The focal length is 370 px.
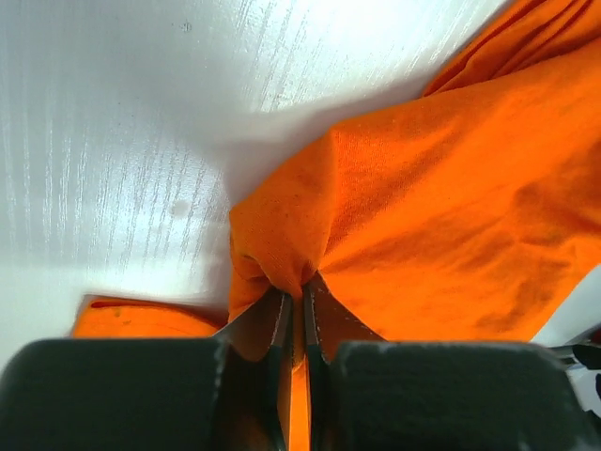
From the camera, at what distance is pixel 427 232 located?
167mm

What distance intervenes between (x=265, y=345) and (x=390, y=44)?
9.5cm

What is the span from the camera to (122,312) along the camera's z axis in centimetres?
16.6

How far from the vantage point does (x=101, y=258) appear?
5.58 inches

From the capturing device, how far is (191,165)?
0.403ft

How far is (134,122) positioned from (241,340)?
0.07m

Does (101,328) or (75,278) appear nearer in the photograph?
(75,278)

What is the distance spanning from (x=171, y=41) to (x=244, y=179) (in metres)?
0.05

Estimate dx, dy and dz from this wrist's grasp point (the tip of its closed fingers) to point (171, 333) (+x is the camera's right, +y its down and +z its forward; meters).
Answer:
(-0.065, 0.034, 0.037)

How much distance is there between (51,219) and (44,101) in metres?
0.04

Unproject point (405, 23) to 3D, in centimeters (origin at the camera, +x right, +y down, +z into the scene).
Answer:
(3.0, -6.2, 10.8)

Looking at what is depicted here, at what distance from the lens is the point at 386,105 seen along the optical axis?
0.420 feet

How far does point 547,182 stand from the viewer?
174 millimetres

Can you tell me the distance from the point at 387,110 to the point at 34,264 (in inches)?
5.47

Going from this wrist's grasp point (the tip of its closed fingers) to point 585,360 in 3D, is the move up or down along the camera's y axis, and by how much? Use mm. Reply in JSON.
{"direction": "down", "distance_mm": 157}

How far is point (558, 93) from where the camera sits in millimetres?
133

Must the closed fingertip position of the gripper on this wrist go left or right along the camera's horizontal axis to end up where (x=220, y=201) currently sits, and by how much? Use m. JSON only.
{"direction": "left", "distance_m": 0.029}

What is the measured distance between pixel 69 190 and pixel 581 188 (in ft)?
0.72

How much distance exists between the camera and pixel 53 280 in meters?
0.14

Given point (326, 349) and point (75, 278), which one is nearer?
point (326, 349)

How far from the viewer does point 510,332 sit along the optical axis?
214 millimetres

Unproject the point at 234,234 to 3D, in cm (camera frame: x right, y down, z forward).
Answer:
(-2.6, 0.1, 13.8)

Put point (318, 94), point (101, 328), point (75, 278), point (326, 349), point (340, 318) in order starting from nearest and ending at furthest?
point (326, 349) → point (340, 318) → point (318, 94) → point (75, 278) → point (101, 328)

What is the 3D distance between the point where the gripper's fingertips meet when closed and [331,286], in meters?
0.02

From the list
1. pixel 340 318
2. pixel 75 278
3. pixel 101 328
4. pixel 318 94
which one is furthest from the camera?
pixel 101 328

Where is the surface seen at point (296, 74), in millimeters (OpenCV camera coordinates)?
(-2, -47, 110)
